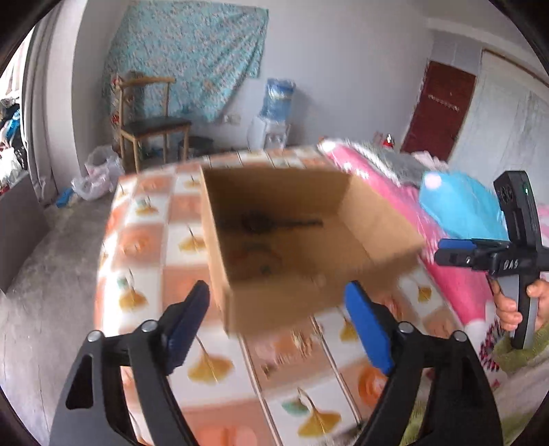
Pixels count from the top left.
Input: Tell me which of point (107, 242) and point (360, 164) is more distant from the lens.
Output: Point (360, 164).
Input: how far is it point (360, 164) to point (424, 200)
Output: 262 millimeters.
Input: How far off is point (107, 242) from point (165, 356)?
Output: 339 millimeters.
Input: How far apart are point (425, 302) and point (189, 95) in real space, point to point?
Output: 2006 millimeters.
